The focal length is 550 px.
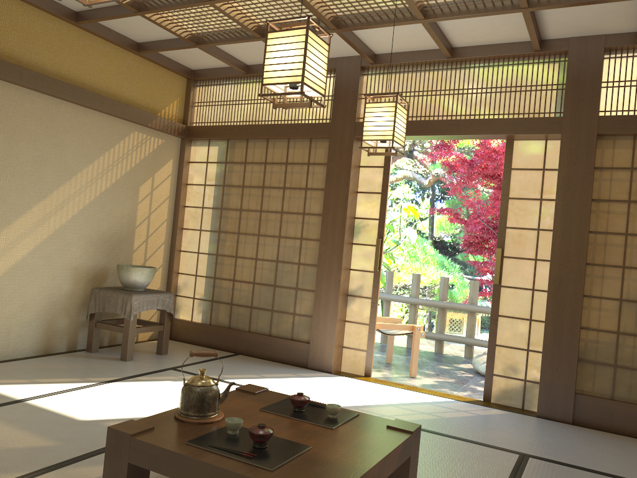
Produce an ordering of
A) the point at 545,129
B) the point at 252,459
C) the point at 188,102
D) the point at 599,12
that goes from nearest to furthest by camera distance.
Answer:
the point at 252,459
the point at 599,12
the point at 545,129
the point at 188,102

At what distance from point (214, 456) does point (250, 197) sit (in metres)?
3.96

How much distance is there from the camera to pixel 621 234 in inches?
165

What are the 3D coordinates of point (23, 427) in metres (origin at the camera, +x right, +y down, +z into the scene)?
(-1.64, 1.05, 3.07)

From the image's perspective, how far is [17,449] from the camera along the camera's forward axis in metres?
2.77

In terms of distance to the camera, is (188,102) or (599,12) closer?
(599,12)

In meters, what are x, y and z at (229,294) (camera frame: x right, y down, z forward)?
(-0.94, 0.59, 5.84)

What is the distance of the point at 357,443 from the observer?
2328mm

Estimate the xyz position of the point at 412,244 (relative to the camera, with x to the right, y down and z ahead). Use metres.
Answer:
(1.87, 0.11, 11.04)

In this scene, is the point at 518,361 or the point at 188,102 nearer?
the point at 518,361

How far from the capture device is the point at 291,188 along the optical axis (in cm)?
556

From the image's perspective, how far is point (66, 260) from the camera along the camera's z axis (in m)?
4.97

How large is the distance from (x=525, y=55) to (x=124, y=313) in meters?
4.06

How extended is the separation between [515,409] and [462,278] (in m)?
6.47

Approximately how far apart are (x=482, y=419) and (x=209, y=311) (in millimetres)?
3074

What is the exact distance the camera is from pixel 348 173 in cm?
518

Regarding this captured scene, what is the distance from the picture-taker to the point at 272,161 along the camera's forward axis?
5690mm

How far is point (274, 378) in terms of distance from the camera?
4.74 m

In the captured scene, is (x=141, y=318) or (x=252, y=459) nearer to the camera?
(x=252, y=459)

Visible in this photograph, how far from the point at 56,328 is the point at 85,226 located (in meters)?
0.95

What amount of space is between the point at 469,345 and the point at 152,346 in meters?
4.02

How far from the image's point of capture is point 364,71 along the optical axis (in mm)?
5263

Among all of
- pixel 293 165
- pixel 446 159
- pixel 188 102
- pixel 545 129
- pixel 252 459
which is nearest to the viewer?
pixel 252 459
